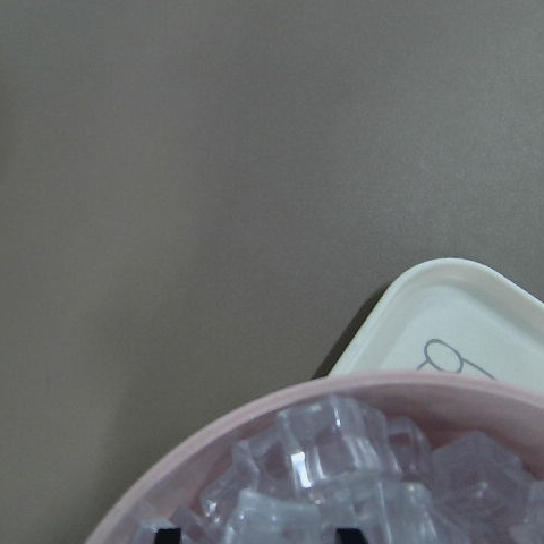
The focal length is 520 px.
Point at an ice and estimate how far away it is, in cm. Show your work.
Location: (263, 520)
Opposite edges: (231, 516), (319, 516)
Size in pixels = 319 − 231 = 88 px
Actual size ≈ 2.6 cm
Distance = focal length × actual size / size in pixels = 520 × 2.6 / 88 = 15.4 cm
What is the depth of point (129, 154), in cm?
25.9
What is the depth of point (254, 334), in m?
0.241
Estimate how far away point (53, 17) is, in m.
0.274
